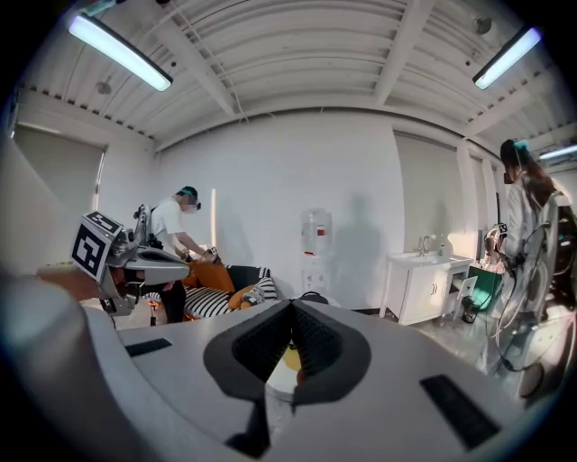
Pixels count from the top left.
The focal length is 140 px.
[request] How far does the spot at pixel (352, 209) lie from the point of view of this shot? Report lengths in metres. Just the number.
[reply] 1.44
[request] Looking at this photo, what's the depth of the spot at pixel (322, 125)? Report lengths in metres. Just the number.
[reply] 1.46
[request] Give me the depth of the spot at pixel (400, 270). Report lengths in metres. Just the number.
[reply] 1.12
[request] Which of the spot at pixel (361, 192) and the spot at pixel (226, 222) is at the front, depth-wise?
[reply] spot at pixel (361, 192)
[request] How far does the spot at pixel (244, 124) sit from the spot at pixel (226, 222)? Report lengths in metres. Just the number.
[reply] 1.43
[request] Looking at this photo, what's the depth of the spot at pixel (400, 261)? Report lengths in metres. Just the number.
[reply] 1.12
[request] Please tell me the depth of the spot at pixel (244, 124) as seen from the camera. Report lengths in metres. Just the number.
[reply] 1.62
